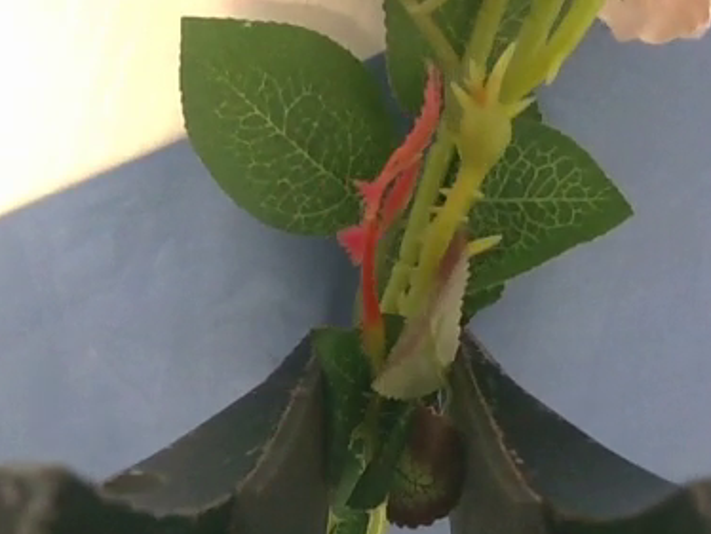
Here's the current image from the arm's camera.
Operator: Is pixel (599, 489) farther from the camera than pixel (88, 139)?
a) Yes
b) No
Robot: b) No
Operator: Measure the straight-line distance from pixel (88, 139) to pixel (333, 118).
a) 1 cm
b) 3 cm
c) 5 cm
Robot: c) 5 cm
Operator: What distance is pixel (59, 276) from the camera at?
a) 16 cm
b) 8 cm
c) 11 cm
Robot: a) 16 cm
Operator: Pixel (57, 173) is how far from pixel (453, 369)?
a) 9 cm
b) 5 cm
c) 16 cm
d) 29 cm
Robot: a) 9 cm
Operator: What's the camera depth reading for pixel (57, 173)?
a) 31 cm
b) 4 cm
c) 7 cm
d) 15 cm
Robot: d) 15 cm
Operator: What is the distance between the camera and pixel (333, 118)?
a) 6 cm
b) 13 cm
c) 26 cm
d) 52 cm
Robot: b) 13 cm
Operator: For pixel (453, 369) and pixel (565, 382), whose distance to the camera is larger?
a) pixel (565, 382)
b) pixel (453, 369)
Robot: a) pixel (565, 382)
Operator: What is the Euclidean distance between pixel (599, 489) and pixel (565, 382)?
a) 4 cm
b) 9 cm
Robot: b) 9 cm
